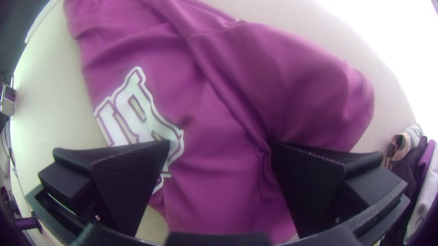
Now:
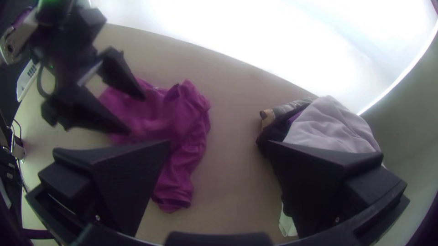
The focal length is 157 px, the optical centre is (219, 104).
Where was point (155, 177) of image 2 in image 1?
on the gripper
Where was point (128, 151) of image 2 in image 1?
on the gripper
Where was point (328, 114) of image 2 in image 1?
out of view
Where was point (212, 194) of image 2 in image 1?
out of view
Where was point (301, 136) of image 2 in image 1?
out of view
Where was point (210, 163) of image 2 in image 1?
hidden
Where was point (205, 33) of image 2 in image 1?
out of view
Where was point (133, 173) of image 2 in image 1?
on the gripper
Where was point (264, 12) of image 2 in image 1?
out of view
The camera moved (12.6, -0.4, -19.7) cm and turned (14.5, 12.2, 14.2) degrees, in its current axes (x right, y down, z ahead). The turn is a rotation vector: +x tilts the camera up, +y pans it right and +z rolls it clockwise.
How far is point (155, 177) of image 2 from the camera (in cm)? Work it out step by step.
Same point in image 1: it moves with the camera, so can't triangulate
Estimated depth ≈ 8.2 cm
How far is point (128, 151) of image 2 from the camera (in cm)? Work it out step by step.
Same point in image 1: it moves with the camera, so can't triangulate
Estimated depth ≈ 5.9 cm
